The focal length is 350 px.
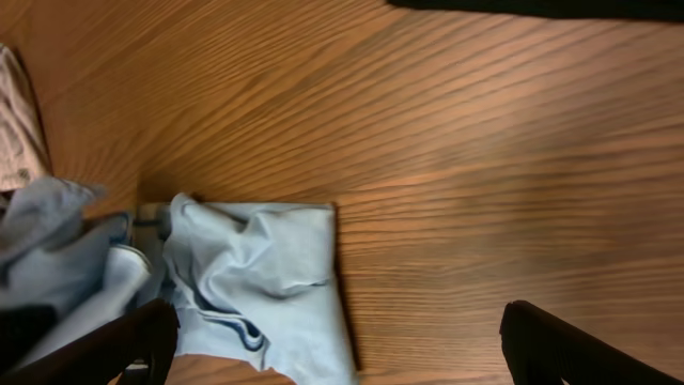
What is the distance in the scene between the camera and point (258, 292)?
325 mm

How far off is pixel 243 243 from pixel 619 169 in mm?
298

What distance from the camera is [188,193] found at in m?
0.383

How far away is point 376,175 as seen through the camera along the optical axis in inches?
11.11

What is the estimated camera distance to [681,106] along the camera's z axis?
7.65 inches

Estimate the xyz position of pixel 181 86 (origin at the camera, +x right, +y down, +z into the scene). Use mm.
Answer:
(-165, -110, 362)

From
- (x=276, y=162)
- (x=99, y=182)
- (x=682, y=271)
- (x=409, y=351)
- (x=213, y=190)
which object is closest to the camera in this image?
(x=682, y=271)

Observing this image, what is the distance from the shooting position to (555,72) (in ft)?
0.713

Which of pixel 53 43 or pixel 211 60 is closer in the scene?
pixel 211 60

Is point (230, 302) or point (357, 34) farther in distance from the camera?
point (230, 302)

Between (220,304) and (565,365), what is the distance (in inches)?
13.30

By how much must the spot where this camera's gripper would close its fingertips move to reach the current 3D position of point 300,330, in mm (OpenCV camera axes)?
(-33, 89, 212)

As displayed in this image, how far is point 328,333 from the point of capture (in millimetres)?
298

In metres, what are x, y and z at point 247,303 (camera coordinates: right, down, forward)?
(-0.086, 0.105, 0.324)

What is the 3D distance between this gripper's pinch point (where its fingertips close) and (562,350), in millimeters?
52

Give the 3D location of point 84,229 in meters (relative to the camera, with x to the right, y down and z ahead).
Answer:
(-0.215, 0.033, 0.291)

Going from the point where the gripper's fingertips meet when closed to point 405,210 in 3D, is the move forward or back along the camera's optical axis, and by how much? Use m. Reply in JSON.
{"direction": "forward", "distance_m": 0.181}

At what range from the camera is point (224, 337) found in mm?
373

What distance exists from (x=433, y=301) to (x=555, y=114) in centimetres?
16.1

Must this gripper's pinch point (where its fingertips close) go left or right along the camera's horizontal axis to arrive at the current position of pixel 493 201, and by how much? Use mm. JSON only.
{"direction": "right", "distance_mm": 110}

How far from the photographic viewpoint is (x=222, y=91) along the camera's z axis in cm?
33.8

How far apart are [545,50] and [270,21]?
217 millimetres

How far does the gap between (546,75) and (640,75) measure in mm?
48

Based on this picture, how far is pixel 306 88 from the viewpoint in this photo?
29.8 cm

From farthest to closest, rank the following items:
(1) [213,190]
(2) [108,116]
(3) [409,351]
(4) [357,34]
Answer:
(2) [108,116] > (1) [213,190] > (3) [409,351] > (4) [357,34]

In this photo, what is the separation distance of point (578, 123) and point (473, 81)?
70mm

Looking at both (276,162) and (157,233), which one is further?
(157,233)
